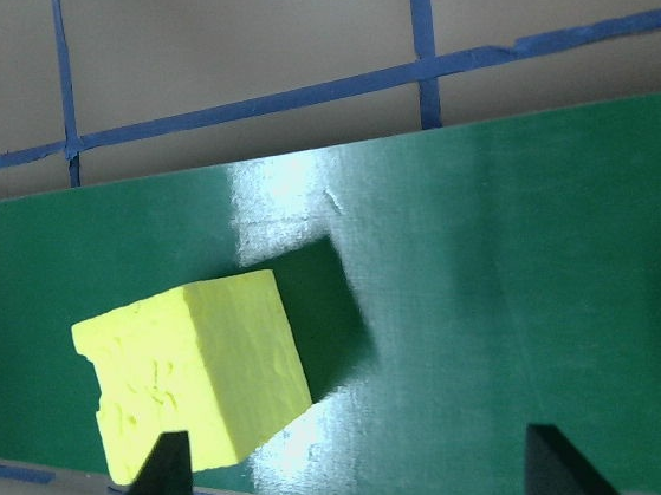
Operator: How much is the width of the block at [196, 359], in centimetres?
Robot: around 7.8 cm
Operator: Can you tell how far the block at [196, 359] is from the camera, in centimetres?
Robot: around 18.5 cm
